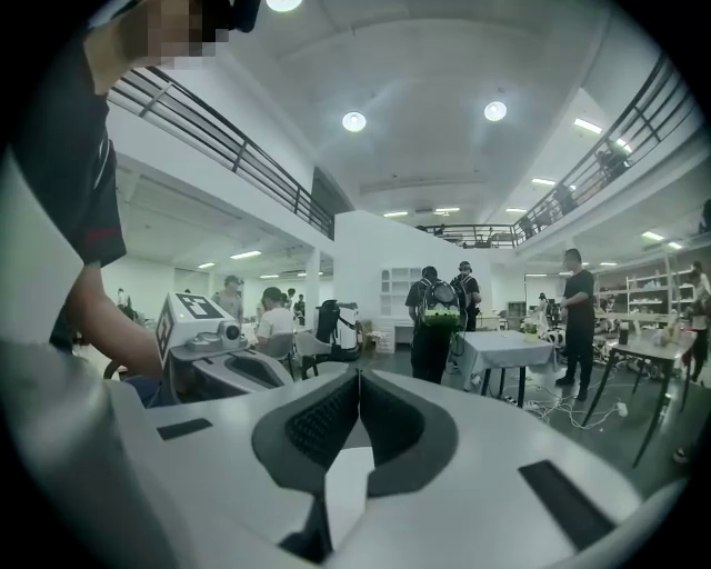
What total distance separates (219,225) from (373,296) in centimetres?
400.7

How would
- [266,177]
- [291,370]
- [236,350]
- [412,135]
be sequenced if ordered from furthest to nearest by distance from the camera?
[412,135], [266,177], [291,370], [236,350]

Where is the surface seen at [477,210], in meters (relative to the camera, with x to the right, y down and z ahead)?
(6.272, -3.938, 7.243)

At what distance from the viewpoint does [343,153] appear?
474.3 centimetres

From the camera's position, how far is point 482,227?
544.5 cm

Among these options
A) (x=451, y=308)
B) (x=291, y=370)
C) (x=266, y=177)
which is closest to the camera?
(x=451, y=308)

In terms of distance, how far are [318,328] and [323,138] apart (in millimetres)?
5291

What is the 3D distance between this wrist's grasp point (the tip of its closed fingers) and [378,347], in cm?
387.7

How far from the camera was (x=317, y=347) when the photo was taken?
196.7cm

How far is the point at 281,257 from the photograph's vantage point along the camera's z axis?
4.99m

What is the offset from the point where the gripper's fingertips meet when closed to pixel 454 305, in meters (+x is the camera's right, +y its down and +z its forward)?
(0.871, 0.114, 1.249)

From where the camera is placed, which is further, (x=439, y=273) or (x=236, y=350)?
(x=439, y=273)

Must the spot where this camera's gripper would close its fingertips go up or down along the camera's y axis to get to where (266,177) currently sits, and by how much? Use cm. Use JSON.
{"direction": "up", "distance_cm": 219.3}

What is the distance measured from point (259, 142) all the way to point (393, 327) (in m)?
4.97

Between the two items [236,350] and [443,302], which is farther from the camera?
[443,302]

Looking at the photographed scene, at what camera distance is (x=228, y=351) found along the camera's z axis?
0.555 feet

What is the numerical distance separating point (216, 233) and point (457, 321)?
15.988 feet

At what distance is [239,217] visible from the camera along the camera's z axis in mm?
2717

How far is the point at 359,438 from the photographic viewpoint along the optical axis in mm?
1189

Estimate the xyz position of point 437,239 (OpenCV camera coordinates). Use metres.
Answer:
(2.118, -1.228, 4.104)

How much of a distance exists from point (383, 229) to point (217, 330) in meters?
4.79

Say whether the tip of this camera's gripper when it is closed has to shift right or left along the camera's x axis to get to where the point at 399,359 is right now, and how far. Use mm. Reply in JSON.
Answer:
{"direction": "right", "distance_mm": 860}

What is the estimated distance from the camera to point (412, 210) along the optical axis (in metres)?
8.10

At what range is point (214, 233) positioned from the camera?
3212mm

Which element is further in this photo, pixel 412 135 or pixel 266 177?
pixel 412 135

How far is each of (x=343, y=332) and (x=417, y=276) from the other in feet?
7.54

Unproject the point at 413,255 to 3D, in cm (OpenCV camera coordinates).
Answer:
(149.0, -81.0, 422.5)
